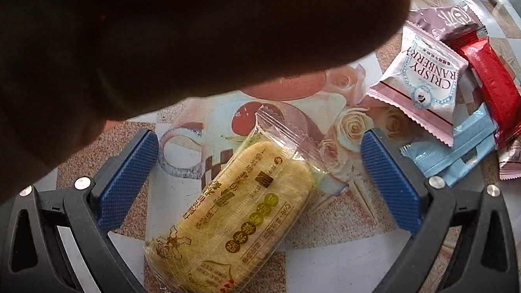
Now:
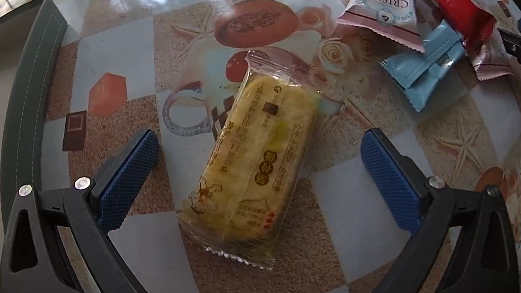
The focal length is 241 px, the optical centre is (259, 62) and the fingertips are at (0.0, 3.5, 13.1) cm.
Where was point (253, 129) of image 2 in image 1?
[239, 196]
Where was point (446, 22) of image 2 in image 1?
[485, 107]
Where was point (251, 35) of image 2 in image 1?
[270, 85]
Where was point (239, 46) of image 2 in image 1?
[254, 95]
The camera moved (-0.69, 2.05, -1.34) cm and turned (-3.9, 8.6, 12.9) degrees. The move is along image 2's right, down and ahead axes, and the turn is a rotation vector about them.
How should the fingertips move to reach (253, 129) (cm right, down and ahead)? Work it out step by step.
Match in image 1: (239, 196)
Lens distortion: too large to triangulate
Depth: about 10.0 cm
Right of the camera = (x - centre x) * depth / focal length = (253 - 259) * 10.0 / 241 = -0.2 cm
Down from the camera = (y - centre y) * depth / focal length = (129 - 62) * 10.0 / 241 = 2.8 cm
From the fingertips = (right, down, depth) - fingertips = (-0.2, 2.8, 10.0) - (0.0, 3.5, 13.1) = (-0.2, -0.7, -3.1) cm
Between the fingers? maybe
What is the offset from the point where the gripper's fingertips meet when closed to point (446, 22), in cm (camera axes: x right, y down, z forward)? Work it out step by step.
Match in image 1: (485, 107)
Lens distortion: too large to triangulate
Depth: about 14.1 cm
Right of the camera: about 14.4 cm
Down from the camera: about -3.1 cm
From the fingertips = (right, down, depth) - fingertips = (14.4, -3.1, 14.1) - (0.0, 3.5, 13.1) = (14.4, -6.6, 1.0) cm
Between the fingers? no
